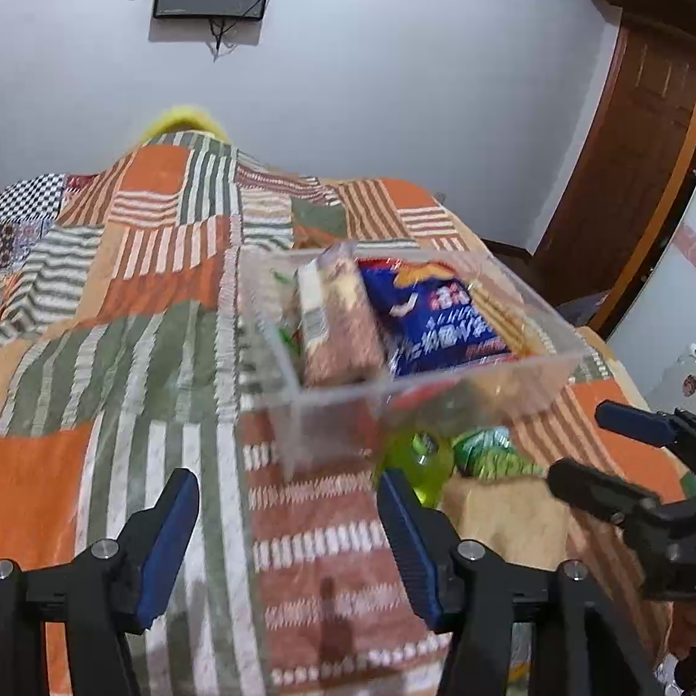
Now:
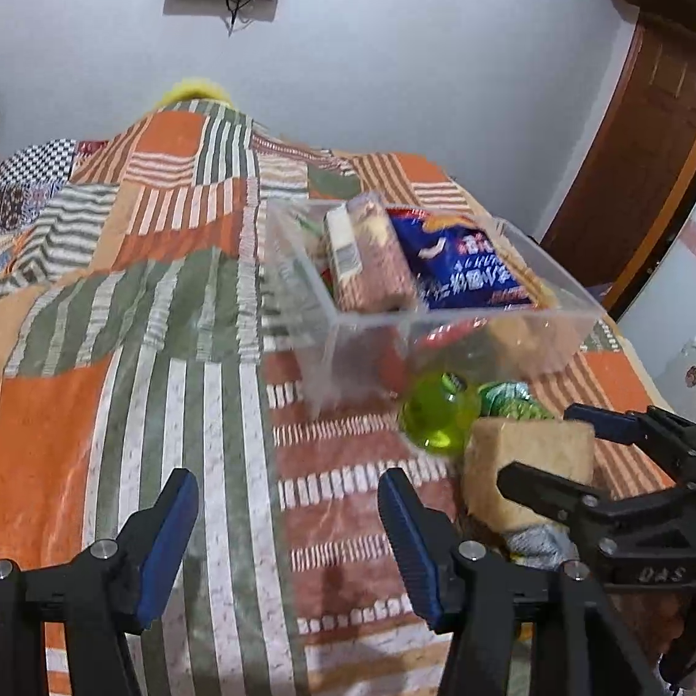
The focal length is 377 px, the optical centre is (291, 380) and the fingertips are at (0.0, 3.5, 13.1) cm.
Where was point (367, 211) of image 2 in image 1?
[336, 268]
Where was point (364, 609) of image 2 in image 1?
[334, 663]
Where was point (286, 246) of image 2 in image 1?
[259, 302]
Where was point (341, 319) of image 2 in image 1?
[304, 396]
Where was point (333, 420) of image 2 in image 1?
[307, 481]
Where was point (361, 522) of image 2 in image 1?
[332, 582]
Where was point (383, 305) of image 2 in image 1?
[348, 376]
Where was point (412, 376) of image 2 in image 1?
[386, 433]
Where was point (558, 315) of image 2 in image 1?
[538, 362]
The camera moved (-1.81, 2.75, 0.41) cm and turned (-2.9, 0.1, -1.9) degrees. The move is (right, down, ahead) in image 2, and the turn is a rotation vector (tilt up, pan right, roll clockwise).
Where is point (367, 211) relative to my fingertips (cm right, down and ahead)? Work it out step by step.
In image 1: (336, 268)
Lens distortion: too large to triangulate
Depth ≈ 22.3 cm
Right of the camera ≈ 4.9 cm
Down from the camera ≈ -10.9 cm
From the fingertips = (right, down, depth) - fingertips = (4.9, -10.9, 22.3) - (0.0, 3.5, 13.1) = (4.9, -14.4, 9.2) cm
If I closed now, would that point be between the fingertips? no
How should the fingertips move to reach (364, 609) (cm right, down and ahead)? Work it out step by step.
In image 1: (334, 663)
Lens distortion: too large to triangulate
Depth ≈ 15.6 cm
Right of the camera ≈ 3.6 cm
Down from the camera ≈ 11.2 cm
From the fingertips = (right, down, depth) - fingertips = (3.6, 11.2, 15.6) - (0.0, 3.5, 13.1) = (3.6, 7.7, 2.5) cm
If I closed now, would that point be between the fingertips? no
